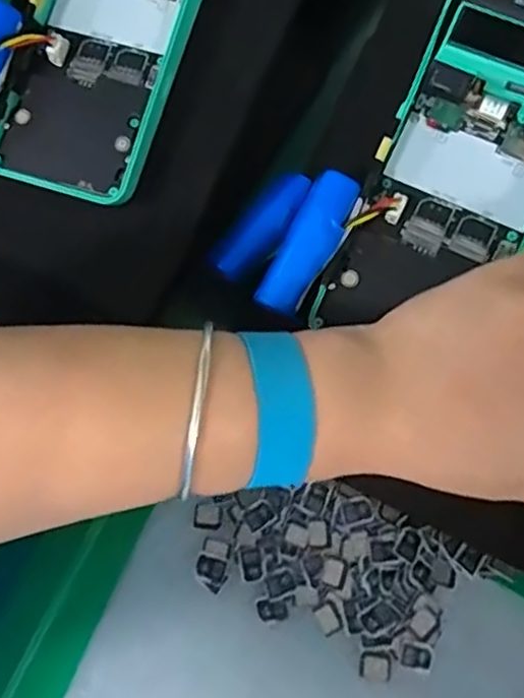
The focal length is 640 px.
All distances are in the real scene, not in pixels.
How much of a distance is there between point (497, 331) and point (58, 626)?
0.245 m

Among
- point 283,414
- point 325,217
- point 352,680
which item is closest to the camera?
point 283,414

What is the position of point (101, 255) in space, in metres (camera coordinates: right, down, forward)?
(-0.085, -0.050, 0.330)

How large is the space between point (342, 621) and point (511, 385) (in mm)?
149

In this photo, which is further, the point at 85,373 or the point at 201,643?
the point at 201,643

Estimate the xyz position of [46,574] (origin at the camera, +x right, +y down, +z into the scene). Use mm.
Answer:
(-108, 110, 336)

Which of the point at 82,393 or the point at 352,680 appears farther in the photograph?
the point at 352,680

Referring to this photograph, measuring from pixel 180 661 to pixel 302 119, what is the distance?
1.002 feet

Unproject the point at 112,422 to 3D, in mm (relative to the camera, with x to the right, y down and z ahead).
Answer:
(-52, 24, 225)

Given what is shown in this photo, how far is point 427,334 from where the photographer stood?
0.251 meters

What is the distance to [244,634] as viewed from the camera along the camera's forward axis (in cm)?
32.8

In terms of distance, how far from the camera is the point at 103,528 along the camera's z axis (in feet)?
1.110

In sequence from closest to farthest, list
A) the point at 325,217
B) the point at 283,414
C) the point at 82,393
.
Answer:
the point at 82,393
the point at 283,414
the point at 325,217

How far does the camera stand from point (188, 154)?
31.8 centimetres

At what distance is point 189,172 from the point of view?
1.043 feet

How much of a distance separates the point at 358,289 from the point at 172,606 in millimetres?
175

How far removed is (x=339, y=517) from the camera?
33.8 cm

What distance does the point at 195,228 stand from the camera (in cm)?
31.8

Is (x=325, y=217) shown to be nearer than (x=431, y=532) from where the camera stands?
Yes

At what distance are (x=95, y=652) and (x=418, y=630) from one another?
0.151 meters

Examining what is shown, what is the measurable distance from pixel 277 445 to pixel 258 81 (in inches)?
7.37

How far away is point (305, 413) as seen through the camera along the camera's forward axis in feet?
0.784

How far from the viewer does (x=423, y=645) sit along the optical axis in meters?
0.329
